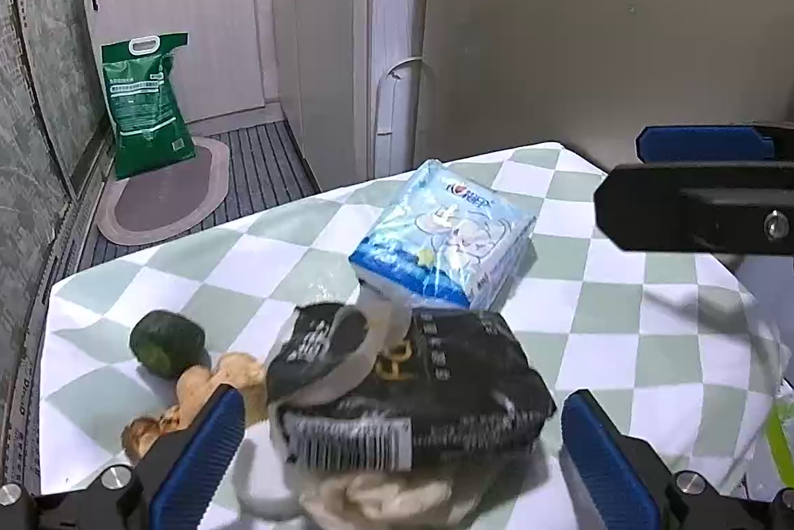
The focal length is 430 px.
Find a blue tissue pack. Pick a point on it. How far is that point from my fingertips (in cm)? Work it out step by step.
Where the fingertips would meet: at (399, 384), depth ≈ 13.1 cm
Blue tissue pack: at (447, 244), depth ≈ 16.7 cm
Ahead = object depth - fingertip depth = 16.7 - 13.1 = 3.6 cm
Right of the fingertips ≈ 1.9 cm
Down from the fingertips ≈ -4.6 cm
Distance = sqrt(ahead^2 + right^2 + down^2) = sqrt(3.6^2 + 1.9^2 + (-4.6)^2) = 6.1 cm
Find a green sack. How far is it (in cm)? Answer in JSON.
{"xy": [152, 134], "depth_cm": 104.1}
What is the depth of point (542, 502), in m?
0.102
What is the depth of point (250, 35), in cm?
110.5
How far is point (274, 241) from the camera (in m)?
0.186
